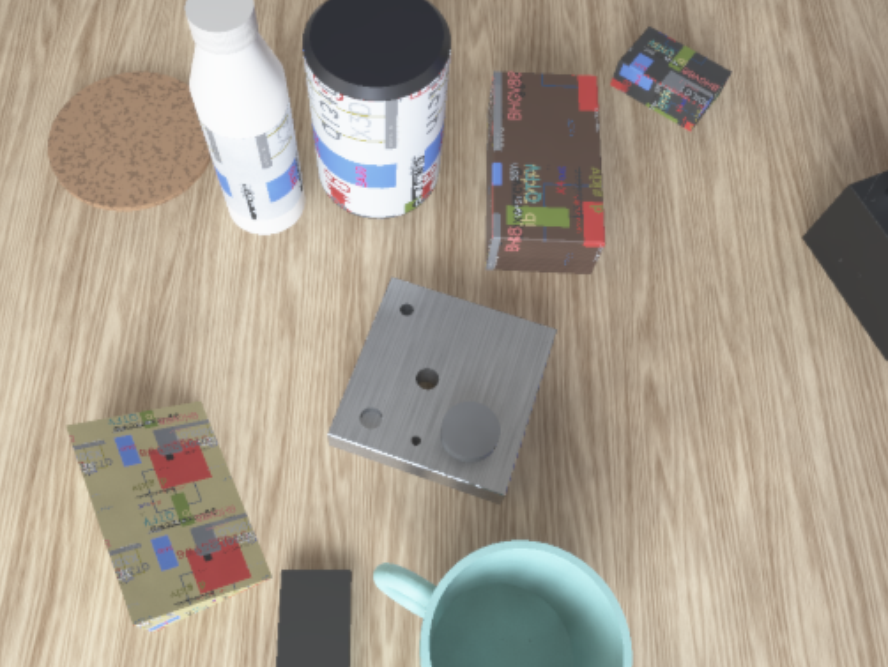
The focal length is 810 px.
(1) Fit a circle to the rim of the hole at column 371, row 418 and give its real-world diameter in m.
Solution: about 0.012 m
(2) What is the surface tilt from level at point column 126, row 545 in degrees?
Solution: about 30 degrees
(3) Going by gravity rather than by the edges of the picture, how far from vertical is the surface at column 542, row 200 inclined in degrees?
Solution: about 90 degrees
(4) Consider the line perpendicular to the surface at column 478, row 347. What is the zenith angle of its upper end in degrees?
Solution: about 0 degrees
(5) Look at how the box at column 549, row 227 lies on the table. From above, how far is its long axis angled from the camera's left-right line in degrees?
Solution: about 88 degrees
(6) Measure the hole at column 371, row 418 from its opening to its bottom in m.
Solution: about 0.006 m
